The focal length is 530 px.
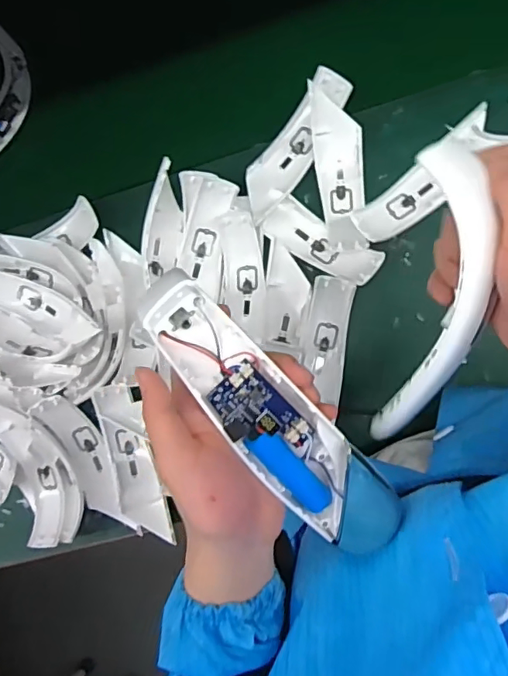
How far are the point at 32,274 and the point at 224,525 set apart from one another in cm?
45.1

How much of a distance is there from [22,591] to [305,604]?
54.17 inches

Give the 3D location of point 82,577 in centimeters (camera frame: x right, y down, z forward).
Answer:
(-48.3, 67.5, 149.1)

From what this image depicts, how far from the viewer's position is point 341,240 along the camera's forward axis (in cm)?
57.0

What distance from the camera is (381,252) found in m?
0.542

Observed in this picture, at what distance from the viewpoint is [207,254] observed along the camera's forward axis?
59.9cm

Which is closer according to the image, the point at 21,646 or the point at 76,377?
the point at 76,377

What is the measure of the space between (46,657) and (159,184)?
1369 mm

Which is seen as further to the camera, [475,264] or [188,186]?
[188,186]

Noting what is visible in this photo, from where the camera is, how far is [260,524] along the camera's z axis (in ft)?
0.949

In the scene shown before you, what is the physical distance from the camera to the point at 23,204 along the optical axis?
0.974 m

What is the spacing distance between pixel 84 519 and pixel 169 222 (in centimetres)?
36.1

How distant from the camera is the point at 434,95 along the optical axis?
23.18 inches

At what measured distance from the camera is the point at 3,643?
4.470 ft

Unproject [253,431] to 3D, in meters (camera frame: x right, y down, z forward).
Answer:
(0.000, 0.054, 0.302)

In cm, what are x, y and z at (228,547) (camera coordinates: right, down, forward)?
(-1.3, 10.8, 27.2)

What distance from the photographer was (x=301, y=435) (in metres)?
0.305

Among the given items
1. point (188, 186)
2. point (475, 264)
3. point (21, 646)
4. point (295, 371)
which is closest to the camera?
point (475, 264)

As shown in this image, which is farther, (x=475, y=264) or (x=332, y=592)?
(x=332, y=592)

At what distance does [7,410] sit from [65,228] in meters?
0.220

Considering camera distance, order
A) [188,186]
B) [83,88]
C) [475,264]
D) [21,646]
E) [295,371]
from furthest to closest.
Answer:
[21,646] > [83,88] > [188,186] > [295,371] > [475,264]

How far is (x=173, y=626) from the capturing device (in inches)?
11.80

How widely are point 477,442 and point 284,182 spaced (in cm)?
33.2
